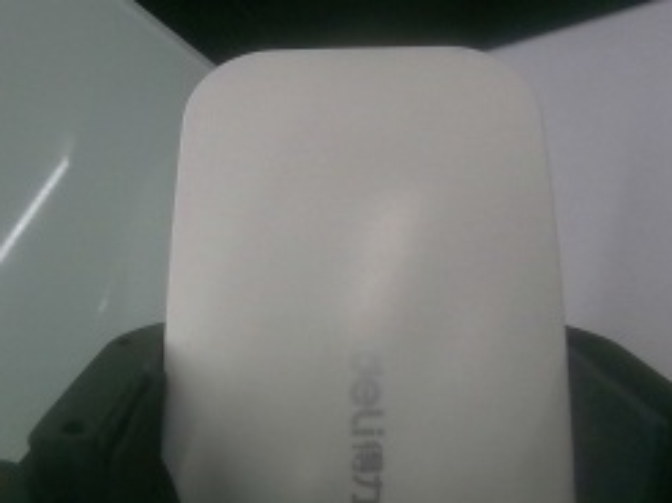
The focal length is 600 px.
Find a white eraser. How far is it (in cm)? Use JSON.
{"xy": [367, 422], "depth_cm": 7.8}
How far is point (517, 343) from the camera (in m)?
0.08
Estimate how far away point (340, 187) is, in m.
0.08
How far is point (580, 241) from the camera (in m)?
0.30
